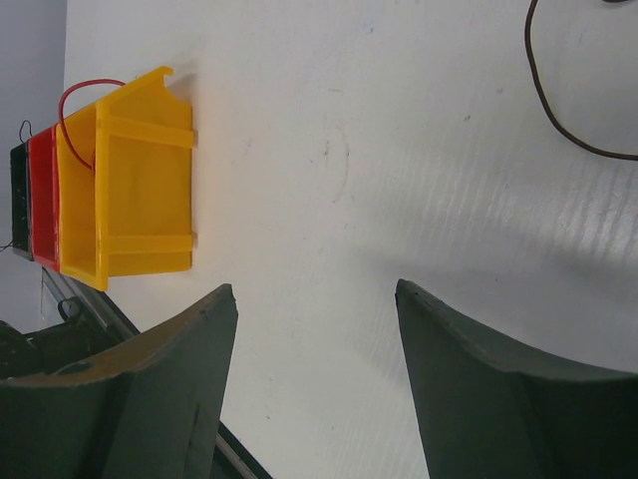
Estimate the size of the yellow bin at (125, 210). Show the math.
True size ~ 14.4 cm
Edge pixels: (124, 86), (128, 274)
Apparent size = sqrt((128 - 124)**2 + (274 - 86)**2) = 188 px
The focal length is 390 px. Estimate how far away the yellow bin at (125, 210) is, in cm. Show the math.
Depth = focal length * true size / apparent size = 390 * 14.4 / 188 = 29.9 cm
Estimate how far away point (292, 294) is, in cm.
25.7
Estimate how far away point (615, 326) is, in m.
0.14
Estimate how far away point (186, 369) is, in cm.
9.3
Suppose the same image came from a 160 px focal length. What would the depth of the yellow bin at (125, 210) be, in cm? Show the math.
Depth = focal length * true size / apparent size = 160 * 14.4 / 188 = 12.3 cm
